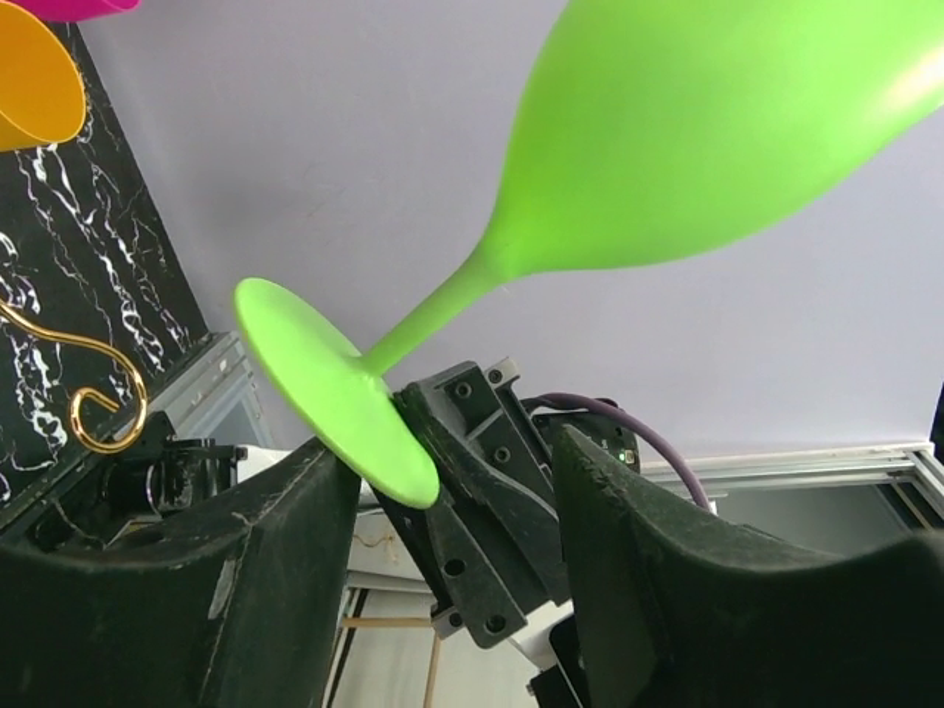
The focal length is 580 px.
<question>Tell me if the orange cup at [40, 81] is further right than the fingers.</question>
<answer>No.</answer>
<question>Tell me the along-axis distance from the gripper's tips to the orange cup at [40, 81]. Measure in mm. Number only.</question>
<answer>312</answer>
